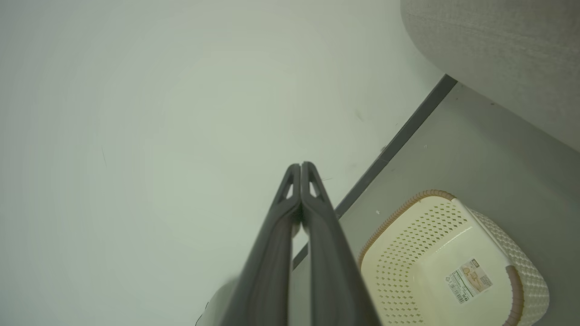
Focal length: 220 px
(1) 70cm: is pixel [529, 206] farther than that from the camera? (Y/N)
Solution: N.
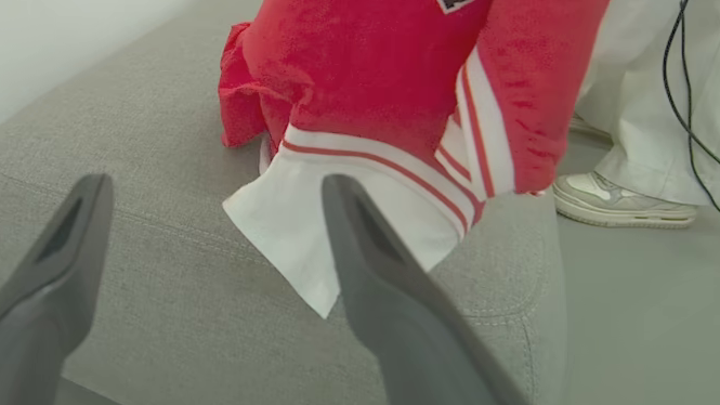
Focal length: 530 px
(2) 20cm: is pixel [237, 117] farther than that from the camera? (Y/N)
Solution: Y.
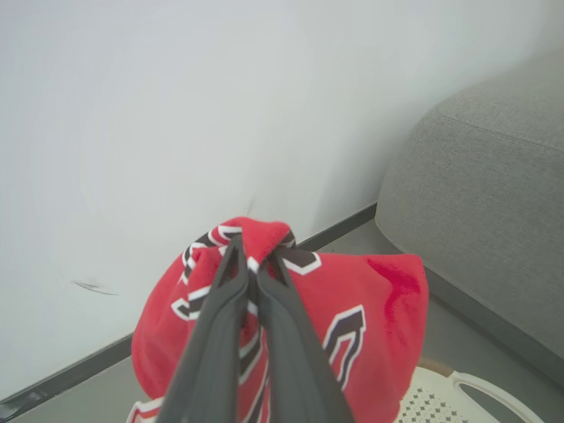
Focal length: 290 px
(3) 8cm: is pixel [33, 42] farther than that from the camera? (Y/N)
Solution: Y.
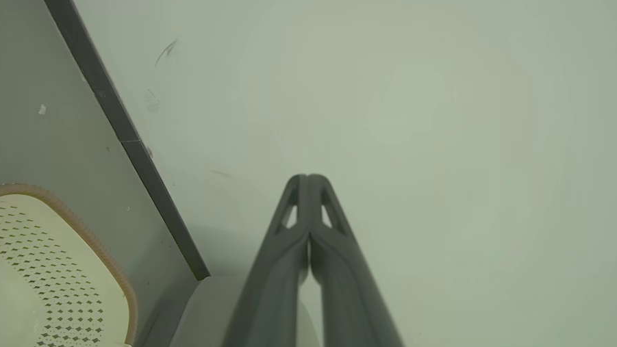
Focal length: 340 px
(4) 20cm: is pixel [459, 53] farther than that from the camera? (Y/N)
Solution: Y.
